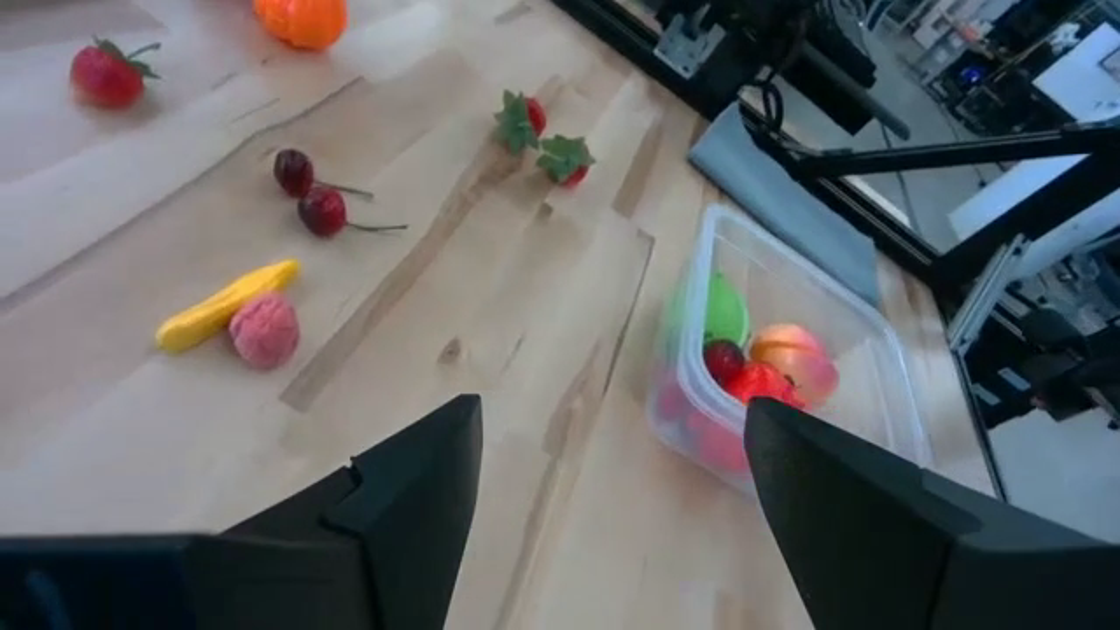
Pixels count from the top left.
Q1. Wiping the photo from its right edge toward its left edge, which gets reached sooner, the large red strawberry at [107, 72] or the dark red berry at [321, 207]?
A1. The dark red berry.

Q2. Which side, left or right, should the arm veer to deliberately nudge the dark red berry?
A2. Left.

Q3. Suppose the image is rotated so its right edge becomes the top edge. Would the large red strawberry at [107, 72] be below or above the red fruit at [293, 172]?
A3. Below.

